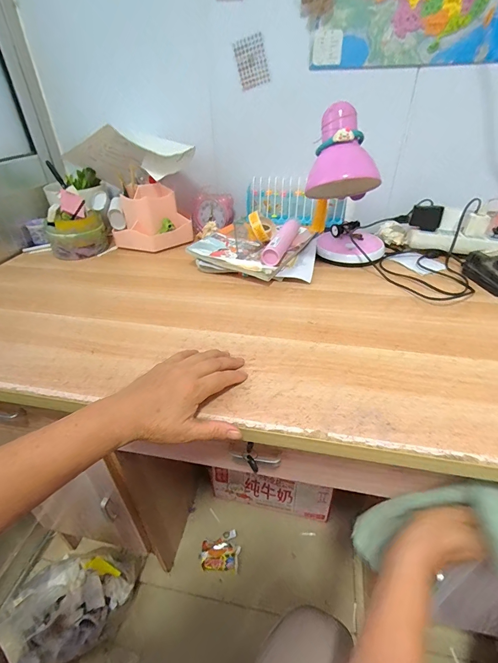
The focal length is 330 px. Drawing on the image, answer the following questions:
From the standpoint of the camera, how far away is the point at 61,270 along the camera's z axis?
67.7 cm

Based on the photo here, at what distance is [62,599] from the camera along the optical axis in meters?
0.73

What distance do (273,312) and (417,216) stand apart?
400 mm

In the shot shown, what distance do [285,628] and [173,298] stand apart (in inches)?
20.02

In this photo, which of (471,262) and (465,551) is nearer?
(465,551)

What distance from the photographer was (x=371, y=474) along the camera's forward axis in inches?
16.62

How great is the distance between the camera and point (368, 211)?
0.77 m

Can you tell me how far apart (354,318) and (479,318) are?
0.18m

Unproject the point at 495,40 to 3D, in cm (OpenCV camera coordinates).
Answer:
(42.5, -50.0, 57.2)

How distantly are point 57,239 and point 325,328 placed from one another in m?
0.58

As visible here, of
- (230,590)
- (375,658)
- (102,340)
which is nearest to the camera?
(375,658)

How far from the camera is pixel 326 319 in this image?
0.52m

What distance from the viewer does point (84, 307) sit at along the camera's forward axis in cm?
57.3

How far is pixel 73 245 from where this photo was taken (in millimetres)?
717

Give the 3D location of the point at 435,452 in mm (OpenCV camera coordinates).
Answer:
(182, 118, 324)

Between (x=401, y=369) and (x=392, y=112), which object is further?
(x=392, y=112)

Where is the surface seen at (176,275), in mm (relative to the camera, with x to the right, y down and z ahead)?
(-145, -113, 669)

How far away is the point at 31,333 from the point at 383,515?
56.2cm

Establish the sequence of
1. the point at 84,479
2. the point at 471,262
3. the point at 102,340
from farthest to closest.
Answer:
1. the point at 84,479
2. the point at 471,262
3. the point at 102,340

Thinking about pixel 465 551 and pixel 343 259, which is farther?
pixel 343 259

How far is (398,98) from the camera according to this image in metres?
0.65

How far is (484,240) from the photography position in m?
0.65

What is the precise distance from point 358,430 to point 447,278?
0.41m
